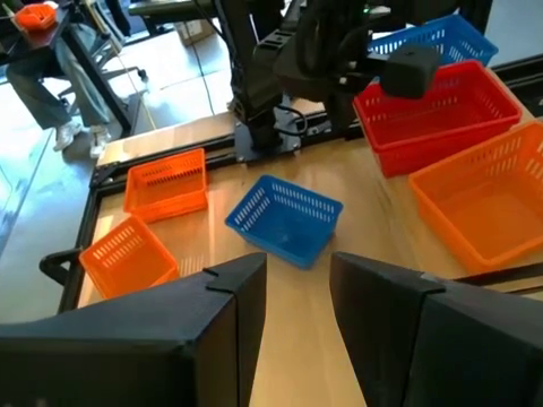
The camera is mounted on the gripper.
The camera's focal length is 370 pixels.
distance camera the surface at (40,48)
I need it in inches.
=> About 49.2 in from the camera.
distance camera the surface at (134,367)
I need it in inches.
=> About 1.4 in from the camera.
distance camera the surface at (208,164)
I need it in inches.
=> About 30.0 in from the camera.
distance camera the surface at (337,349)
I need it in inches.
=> About 18.7 in from the camera.
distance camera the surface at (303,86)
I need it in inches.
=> About 15.0 in from the camera.
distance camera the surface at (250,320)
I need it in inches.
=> About 2.5 in from the camera.
